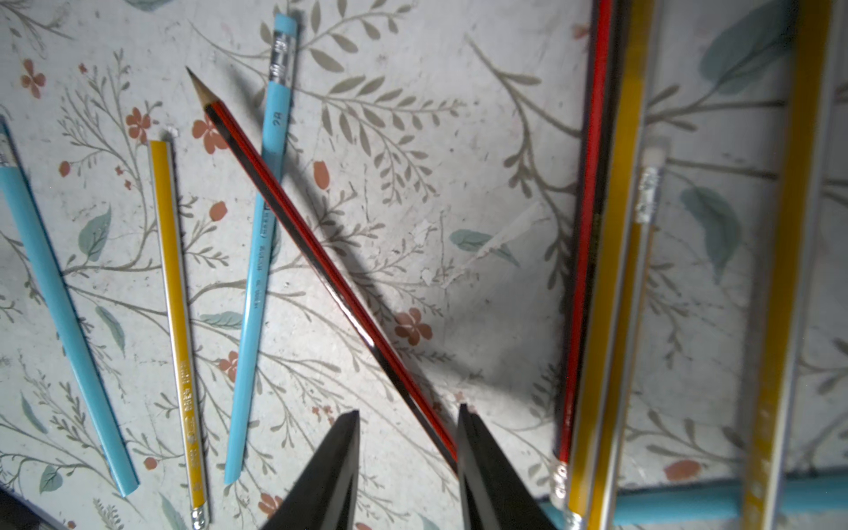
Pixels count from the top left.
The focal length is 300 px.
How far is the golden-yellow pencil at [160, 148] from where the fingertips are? 5.4 in
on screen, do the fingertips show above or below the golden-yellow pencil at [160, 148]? below
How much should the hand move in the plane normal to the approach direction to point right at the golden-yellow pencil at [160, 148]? left by 3.9 in, up by 2.8 in
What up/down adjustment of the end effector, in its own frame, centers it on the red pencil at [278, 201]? up by 2.3 in
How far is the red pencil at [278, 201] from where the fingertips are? 3.3 in
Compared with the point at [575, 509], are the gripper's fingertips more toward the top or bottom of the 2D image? top
